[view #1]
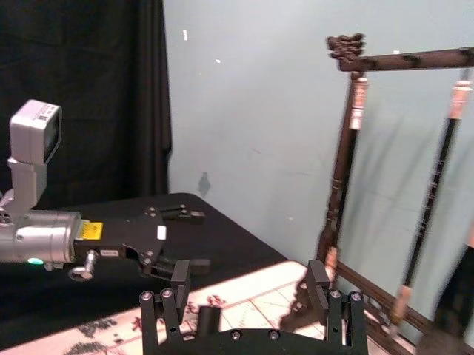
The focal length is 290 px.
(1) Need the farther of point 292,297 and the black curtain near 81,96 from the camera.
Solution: the black curtain near 81,96
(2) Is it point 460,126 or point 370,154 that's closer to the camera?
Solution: point 460,126
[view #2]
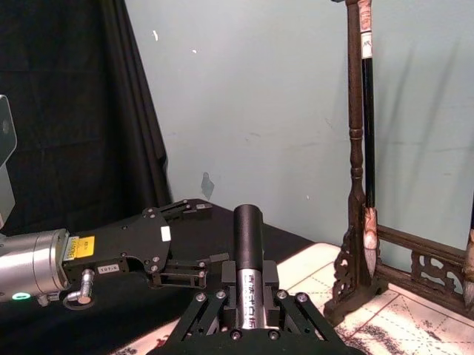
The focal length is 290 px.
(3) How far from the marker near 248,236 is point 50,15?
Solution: roughly 0.883m
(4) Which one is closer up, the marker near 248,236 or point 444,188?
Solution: the marker near 248,236
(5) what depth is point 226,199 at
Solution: roughly 0.727m
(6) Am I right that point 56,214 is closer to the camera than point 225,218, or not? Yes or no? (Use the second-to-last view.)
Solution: yes
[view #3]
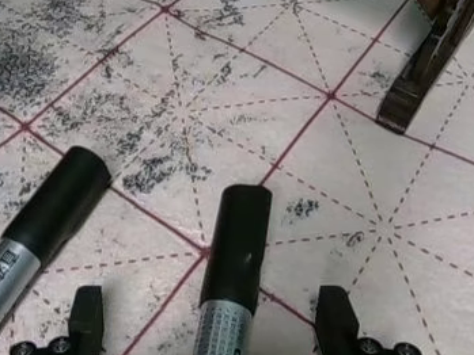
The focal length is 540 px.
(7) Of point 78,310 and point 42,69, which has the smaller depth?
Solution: point 78,310
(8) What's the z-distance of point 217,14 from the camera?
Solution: roughly 0.284m
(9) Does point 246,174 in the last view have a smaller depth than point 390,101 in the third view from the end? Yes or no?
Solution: yes
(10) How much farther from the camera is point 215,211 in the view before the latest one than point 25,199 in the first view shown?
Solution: 0.445m
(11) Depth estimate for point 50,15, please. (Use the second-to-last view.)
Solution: roughly 0.748m
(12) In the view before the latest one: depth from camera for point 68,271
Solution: roughly 0.260m
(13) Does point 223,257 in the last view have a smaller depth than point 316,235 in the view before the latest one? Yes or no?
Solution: yes
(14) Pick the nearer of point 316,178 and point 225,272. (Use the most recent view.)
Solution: point 225,272
